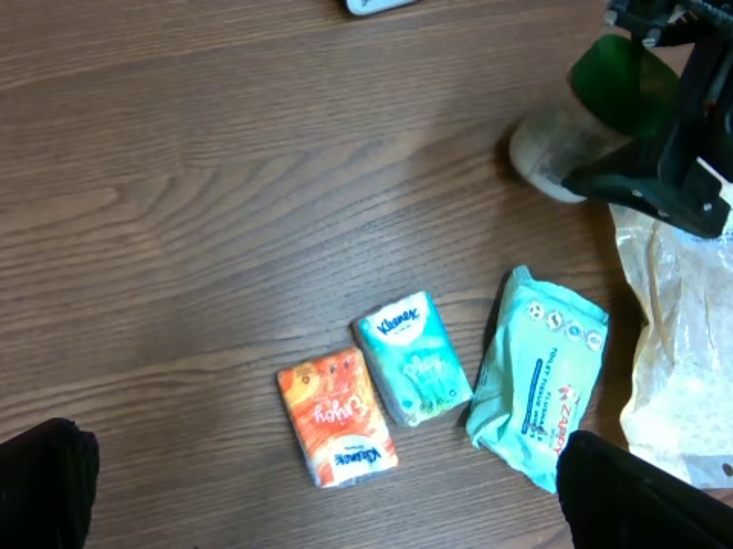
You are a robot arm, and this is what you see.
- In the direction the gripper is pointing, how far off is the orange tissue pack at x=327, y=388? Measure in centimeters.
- Around 16.3 cm to go.
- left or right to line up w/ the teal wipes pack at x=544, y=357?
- Right.
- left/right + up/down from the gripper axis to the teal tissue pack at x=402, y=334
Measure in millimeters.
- In the gripper frame, pointing the fingers straight at the teal tissue pack at x=402, y=334 calls for a shift of 47 mm right and 93 mm down.
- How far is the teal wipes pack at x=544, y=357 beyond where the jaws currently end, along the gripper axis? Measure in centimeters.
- Still 19.0 cm.
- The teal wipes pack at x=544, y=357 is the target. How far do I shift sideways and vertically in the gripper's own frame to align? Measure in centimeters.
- The sideways and vertical offset from the gripper's axis to the teal wipes pack at x=544, y=357 is 14.0 cm right and 11.4 cm down.
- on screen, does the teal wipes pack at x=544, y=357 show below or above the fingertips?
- The teal wipes pack at x=544, y=357 appears above the fingertips in the image.
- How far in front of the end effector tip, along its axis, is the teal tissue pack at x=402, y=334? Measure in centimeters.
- 18.5 cm ahead.
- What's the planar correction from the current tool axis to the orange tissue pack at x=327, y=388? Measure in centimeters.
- Move the gripper 0.2 cm right and 11.6 cm down.
